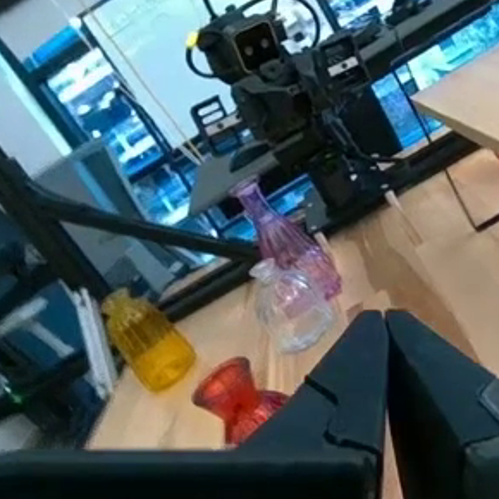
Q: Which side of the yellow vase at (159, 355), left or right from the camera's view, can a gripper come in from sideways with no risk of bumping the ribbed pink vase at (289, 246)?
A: left
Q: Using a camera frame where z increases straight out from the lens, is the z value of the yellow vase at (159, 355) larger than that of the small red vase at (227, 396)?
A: yes
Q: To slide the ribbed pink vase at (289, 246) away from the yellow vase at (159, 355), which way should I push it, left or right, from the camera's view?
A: right
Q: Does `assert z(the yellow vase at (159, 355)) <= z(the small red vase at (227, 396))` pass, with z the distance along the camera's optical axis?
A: no
